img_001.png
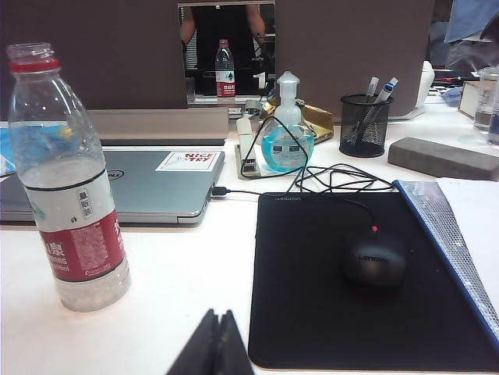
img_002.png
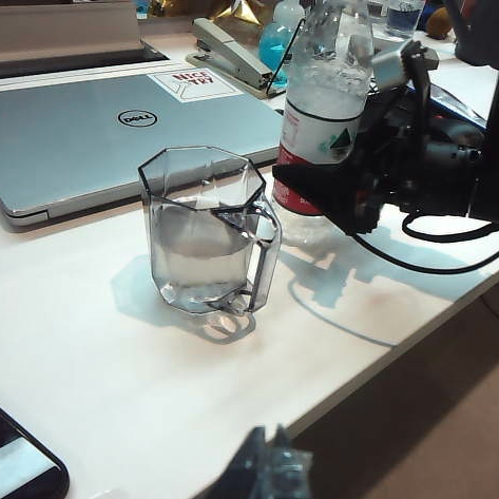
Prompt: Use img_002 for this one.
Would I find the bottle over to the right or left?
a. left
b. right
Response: b. right

